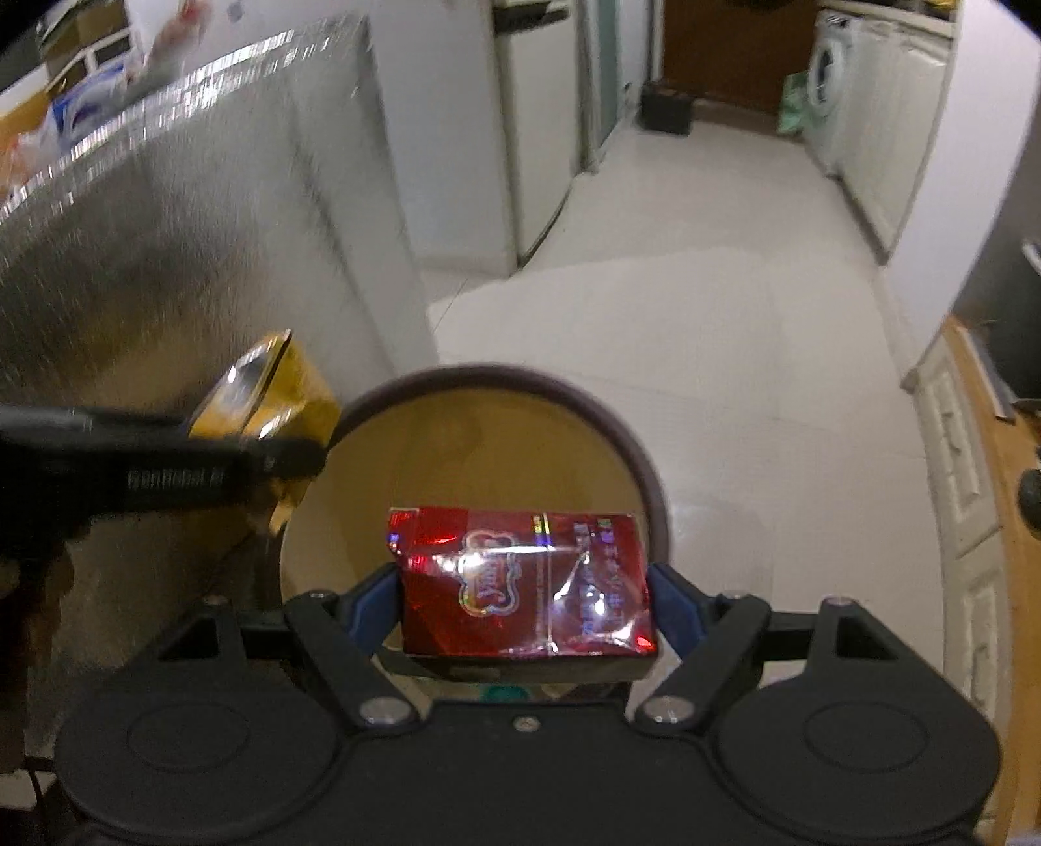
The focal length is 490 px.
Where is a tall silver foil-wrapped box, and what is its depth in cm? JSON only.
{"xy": [233, 209], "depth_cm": 26.7}
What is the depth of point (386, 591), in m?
0.115
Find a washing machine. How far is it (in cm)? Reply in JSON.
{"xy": [825, 136], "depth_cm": 159.6}
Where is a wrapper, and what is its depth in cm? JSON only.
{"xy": [529, 597], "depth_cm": 12.2}
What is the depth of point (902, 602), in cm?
67.5
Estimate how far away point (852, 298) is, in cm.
115.1
